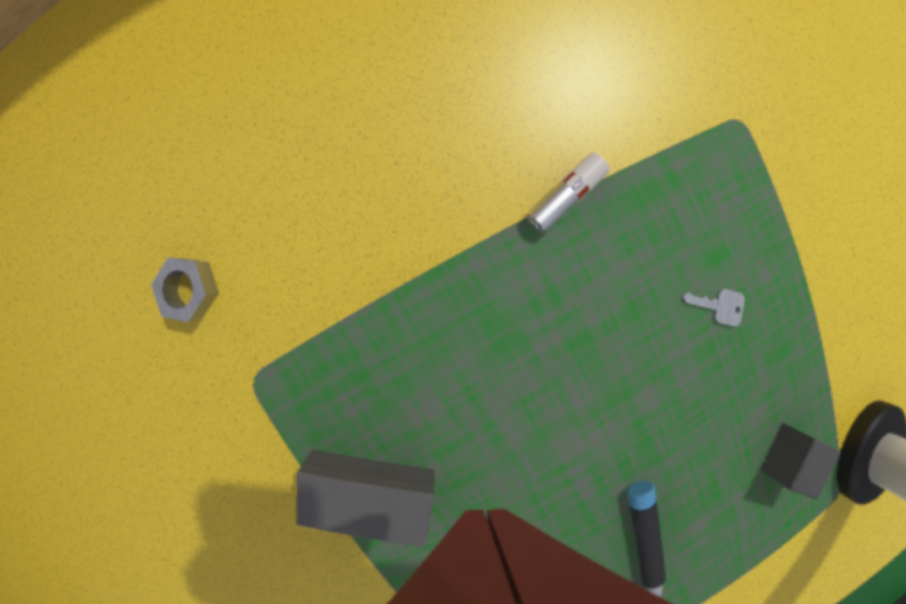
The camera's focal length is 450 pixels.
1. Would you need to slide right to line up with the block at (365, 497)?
no
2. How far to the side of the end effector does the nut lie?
163mm to the left
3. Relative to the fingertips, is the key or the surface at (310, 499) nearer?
the surface at (310, 499)
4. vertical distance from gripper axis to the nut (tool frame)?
62mm up
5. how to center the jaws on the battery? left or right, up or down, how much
51mm to the right; 109mm up
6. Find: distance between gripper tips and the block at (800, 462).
245mm
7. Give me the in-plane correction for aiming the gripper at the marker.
115mm to the right; 86mm down
